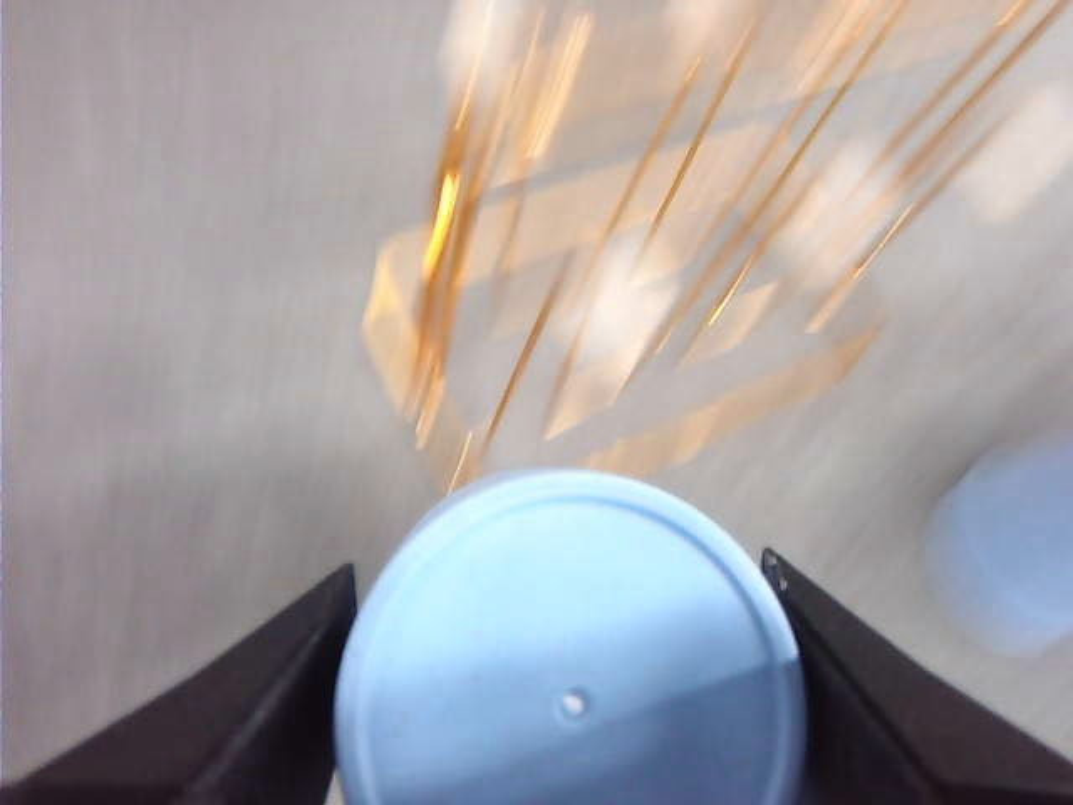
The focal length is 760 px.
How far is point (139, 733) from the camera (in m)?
0.077
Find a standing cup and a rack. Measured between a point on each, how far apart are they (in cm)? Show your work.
Standing cup: at (1001, 544), depth ≈ 36.3 cm
Rack: at (637, 285), depth ≈ 42.0 cm
Gap in the image plane ≈ 21.2 cm
Depth gap = 42.0 - 36.3 = 5.7 cm
Total distance = √(gap in the image plane² + depth gap²) = √(21.2² + 5.7²) = 22.0 cm
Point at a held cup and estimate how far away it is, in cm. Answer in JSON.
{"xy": [570, 648], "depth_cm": 9.5}
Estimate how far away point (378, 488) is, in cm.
34.1
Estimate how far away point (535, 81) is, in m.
0.470
